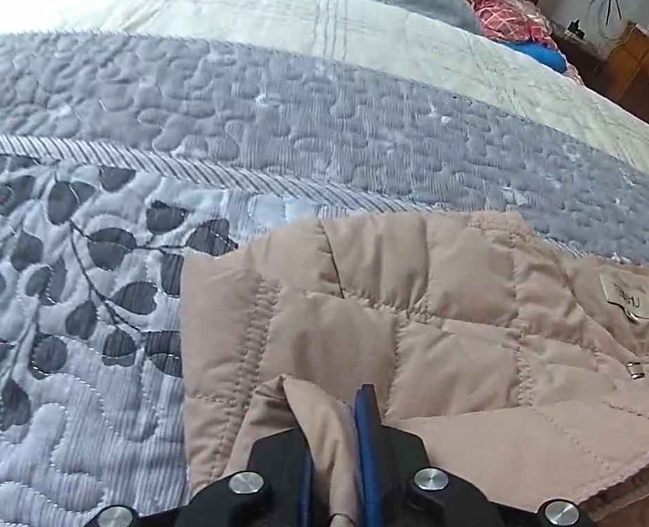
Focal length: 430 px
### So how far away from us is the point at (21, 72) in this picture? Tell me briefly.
I'd estimate 24.2 cm.

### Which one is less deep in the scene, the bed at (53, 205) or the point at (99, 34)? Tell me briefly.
That's the bed at (53, 205).

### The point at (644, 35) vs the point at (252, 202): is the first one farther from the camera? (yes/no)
yes

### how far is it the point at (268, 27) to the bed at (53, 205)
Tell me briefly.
I get 26.0 cm.

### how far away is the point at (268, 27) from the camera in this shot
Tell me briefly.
Looks like 34.6 cm.

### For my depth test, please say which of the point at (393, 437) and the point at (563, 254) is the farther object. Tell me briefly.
the point at (563, 254)

